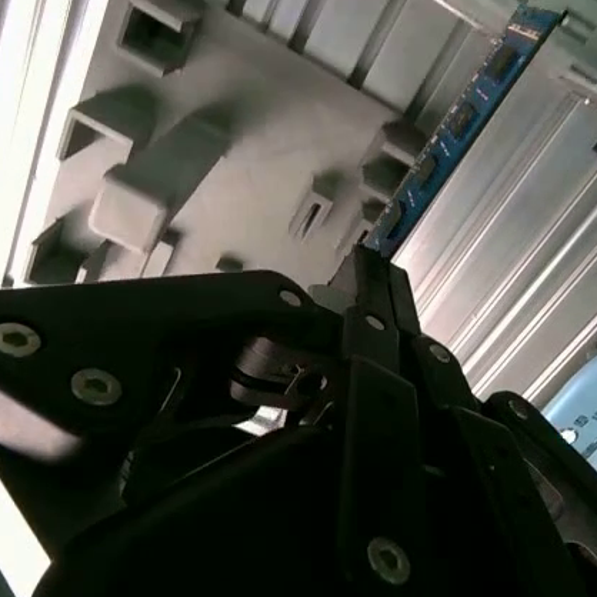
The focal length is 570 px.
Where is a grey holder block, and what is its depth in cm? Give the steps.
Pixel: (160, 22)
Opposite edges: (125, 17), (192, 42)
Apparent span = √((192 − 125)² + (42 − 17)²) = 72 px
Actual span ≈ 3.8 cm
Depth = focal length × actual span ÷ apparent span = 570 × 3.8 ÷ 72 = 30.1 cm
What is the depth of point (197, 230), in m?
0.384
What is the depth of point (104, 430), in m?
0.070
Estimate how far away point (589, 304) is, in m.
0.410
